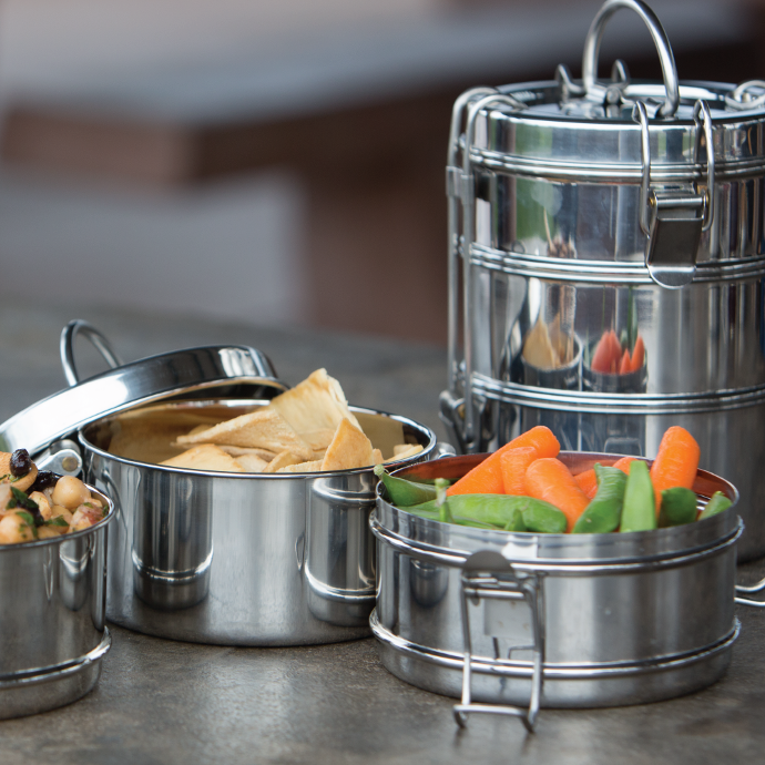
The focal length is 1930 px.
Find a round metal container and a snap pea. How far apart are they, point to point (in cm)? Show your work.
Round metal container: pixel (584, 605), depth ~ 67.5 cm
Snap pea: pixel (499, 511), depth ~ 69.7 cm
Offset across the image ~ 4.3 cm
Depth offset = 69.7 - 67.5 = 2.2 cm
Straight-line distance = sqrt(offset across the image**2 + depth offset**2) = sqrt(4.3**2 + 2.2**2) = 4.8 cm
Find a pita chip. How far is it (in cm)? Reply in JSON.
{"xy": [254, 434], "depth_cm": 77.6}
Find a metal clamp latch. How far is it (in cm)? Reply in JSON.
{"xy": [674, 210], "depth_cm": 78.0}
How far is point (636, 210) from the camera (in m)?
0.79
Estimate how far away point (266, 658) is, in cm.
74.3
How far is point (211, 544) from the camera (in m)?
0.73
